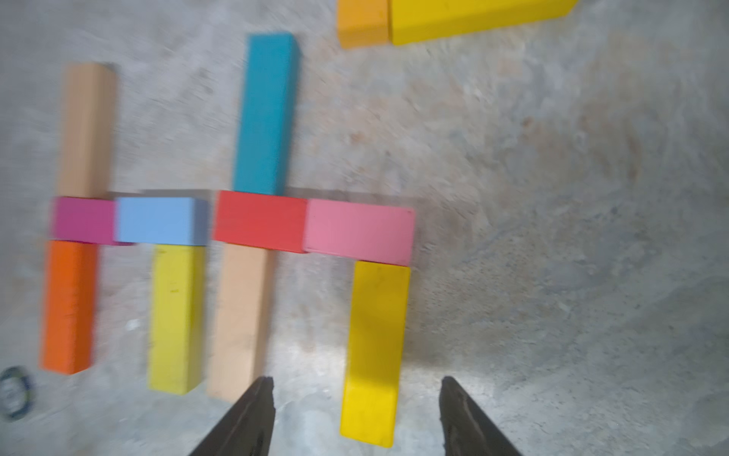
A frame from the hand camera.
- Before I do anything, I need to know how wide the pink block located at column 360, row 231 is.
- around 28 mm
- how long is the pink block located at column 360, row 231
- around 60 mm
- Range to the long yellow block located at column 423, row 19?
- around 136 mm
